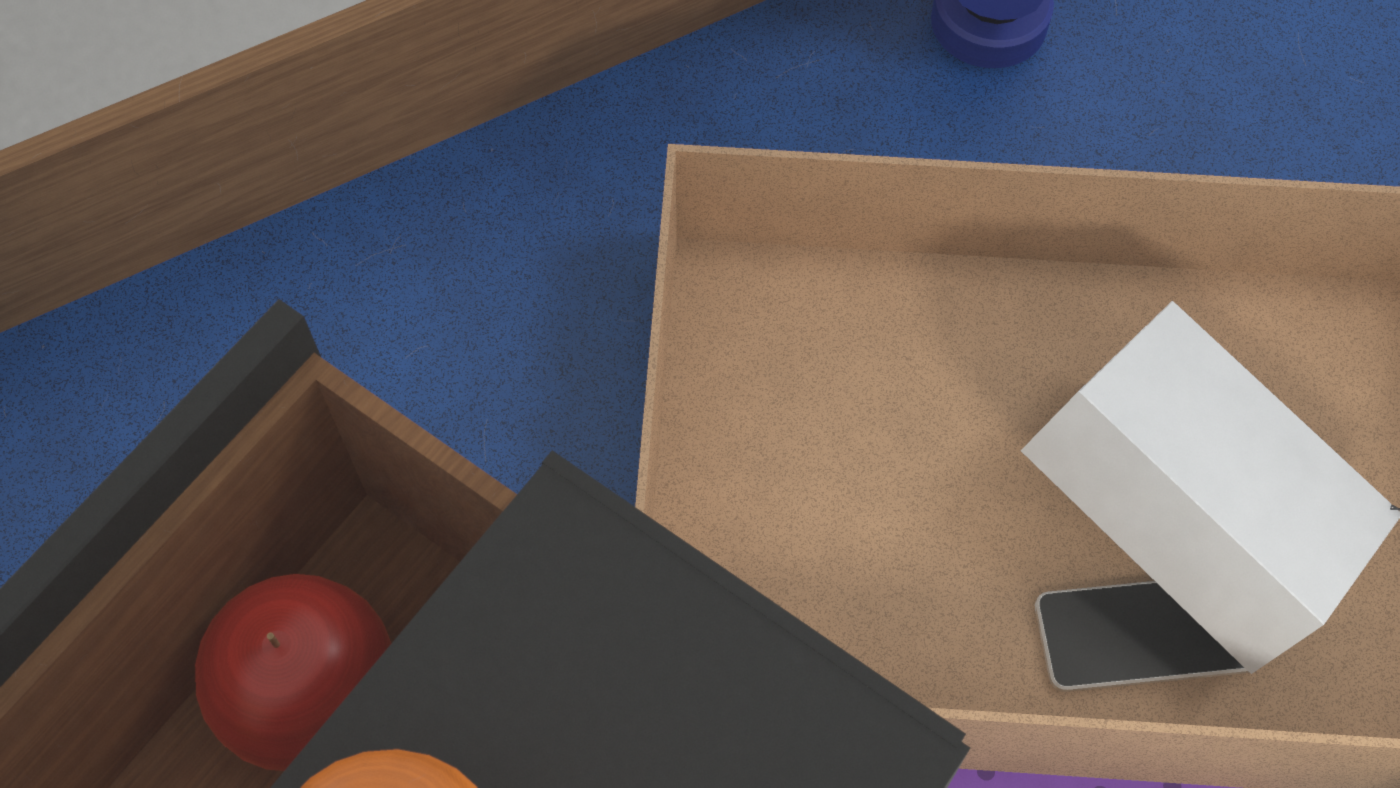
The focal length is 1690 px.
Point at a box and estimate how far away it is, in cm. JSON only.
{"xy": [1214, 488], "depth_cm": 106.9}
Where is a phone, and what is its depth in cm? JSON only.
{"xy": [1124, 638], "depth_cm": 114.5}
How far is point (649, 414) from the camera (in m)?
1.097
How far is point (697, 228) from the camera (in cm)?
127.8
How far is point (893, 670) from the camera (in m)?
1.143
